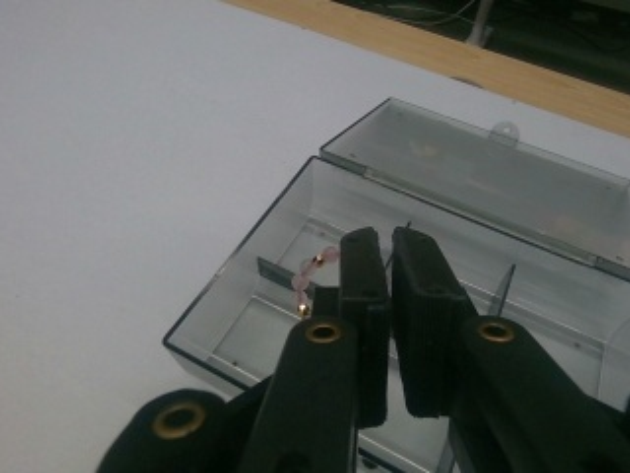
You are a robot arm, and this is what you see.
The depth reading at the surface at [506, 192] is 0.269m.
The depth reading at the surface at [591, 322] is 0.211m.
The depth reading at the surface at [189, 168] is 0.282m.
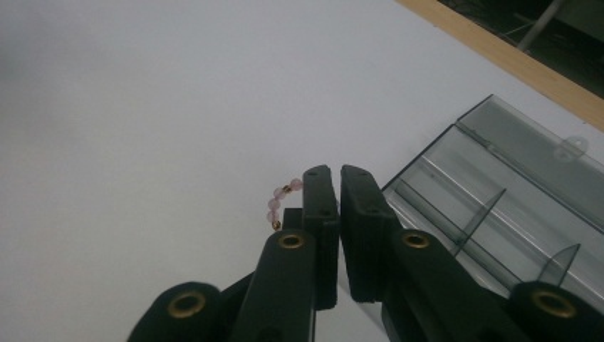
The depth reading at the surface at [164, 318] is 0.053m.
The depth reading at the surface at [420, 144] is 0.277m.
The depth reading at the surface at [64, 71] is 0.275m.
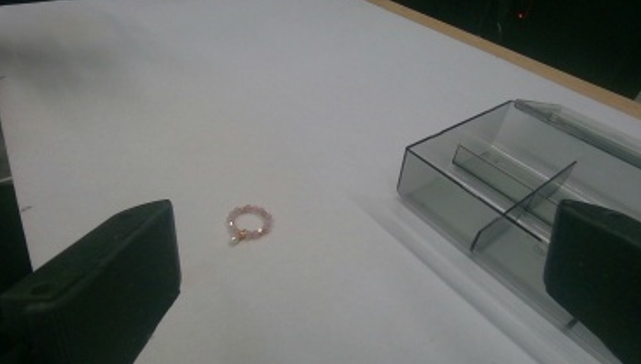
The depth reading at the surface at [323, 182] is 0.261m.
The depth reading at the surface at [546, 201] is 0.256m.
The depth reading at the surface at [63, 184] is 0.239m.
